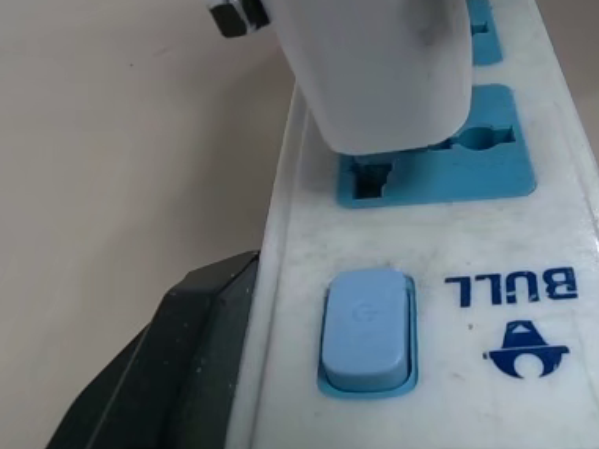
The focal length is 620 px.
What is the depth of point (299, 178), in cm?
11.0
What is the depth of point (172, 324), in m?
0.078
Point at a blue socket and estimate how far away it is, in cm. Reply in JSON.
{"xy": [496, 151], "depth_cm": 10.8}
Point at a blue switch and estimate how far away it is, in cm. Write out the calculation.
Pixel: (365, 336)
Endpoints: (323, 330), (412, 330)
Apparent span = 412 - 323 = 89 px
Real span ~ 1.2 cm
Depth = focal length * real span / apparent span = 620 * 1.2 / 89 = 8.4 cm
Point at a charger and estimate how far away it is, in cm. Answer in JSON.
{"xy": [348, 2], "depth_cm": 7.1}
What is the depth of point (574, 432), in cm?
7.2
